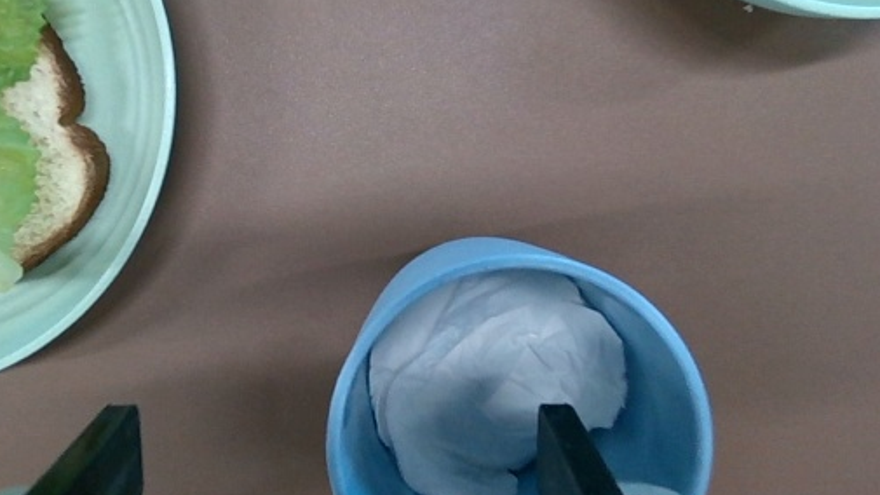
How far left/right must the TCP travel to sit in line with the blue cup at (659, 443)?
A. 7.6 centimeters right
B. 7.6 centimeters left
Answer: A. 7.6 centimeters right
